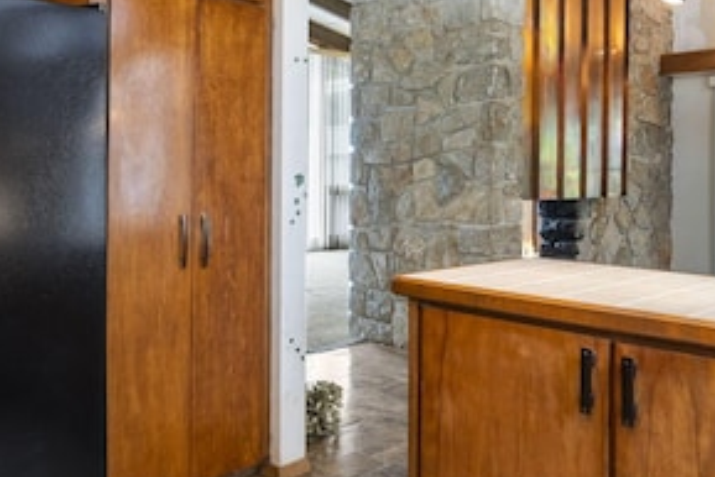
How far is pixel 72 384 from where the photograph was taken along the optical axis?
8.05ft

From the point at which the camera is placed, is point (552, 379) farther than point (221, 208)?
No

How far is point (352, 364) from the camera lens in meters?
5.25

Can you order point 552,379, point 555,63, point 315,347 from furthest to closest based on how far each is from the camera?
point 315,347 → point 555,63 → point 552,379

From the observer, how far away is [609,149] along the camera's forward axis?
504cm

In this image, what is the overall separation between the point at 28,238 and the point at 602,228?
4.28m

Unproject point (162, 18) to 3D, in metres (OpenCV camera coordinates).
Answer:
(-0.69, -0.80, 2.73)

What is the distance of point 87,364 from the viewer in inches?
97.8

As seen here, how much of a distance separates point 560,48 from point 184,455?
325cm

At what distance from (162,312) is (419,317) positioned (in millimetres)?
1140

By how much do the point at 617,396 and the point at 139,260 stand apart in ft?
5.79

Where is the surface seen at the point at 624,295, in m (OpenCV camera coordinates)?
(0.66, 0.14, 1.79)

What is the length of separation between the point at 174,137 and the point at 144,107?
0.15 metres

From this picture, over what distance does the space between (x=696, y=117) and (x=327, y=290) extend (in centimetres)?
427

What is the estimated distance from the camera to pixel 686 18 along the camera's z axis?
6.30m

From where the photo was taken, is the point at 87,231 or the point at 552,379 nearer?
the point at 552,379

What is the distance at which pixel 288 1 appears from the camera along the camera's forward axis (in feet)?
10.2

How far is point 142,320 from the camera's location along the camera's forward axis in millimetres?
2752

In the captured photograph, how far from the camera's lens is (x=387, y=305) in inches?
227

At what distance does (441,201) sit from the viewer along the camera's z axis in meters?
5.33

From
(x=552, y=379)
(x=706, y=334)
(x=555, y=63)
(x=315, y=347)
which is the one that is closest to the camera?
(x=706, y=334)

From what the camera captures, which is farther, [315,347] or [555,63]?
[315,347]

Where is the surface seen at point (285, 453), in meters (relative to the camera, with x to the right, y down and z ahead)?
(-0.29, 0.90, 3.20)
